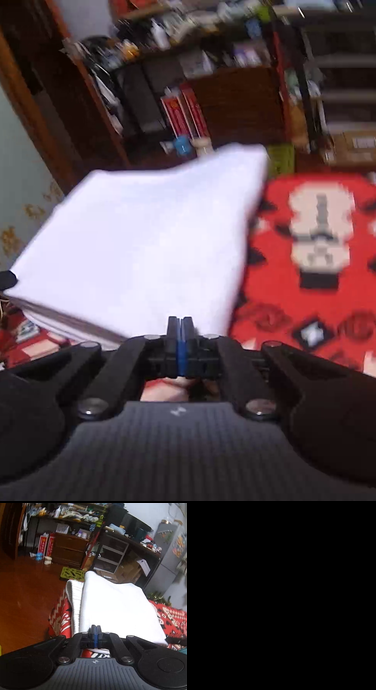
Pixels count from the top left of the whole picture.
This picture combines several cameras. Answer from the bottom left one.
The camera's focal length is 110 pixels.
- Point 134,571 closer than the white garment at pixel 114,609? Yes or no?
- no
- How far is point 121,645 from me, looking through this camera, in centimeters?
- 7.5 centimeters
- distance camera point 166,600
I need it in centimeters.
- 174.8 centimeters
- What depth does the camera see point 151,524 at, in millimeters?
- 1458 millimeters
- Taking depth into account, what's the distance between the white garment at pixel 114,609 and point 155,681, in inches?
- 7.4 inches
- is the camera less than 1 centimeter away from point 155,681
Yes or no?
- no
